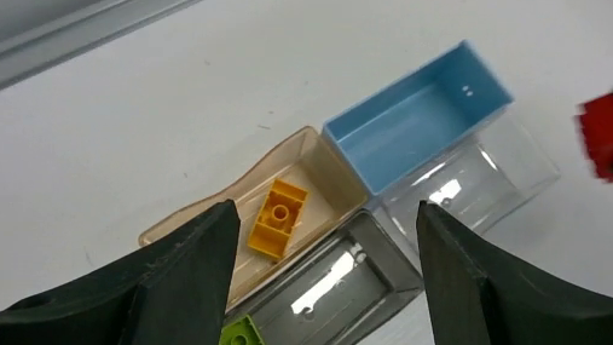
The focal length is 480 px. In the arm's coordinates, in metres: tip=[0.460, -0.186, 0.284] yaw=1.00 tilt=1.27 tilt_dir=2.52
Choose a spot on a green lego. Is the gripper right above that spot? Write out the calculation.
Green lego: at (241, 344)
Spot straight below the gripper: (282, 302)
Error right in the picture ≈ -0.033 m
Error up in the picture ≈ -0.034 m
Picture right, in the arm's axes = (cos(yaw), sin(yaw)) = (cos(1.00), sin(1.00)) = (0.540, 0.841)
Picture up, in the arm's axes = (-sin(yaw), cos(yaw)) = (-0.841, 0.540)
Move = error right · picture right + error up · picture up = -0.033 · (0.540, 0.841) + (-0.034) · (-0.841, 0.540) = (0.011, -0.046) m
Goal = tip + move = (0.460, -0.186) + (0.011, -0.046) = (0.471, -0.232) m
Distance to move = √(0.011² + (-0.046)²) = 0.047 m
Lined up (within 0.02 m)? 0.047 ≥ 0.02, so no
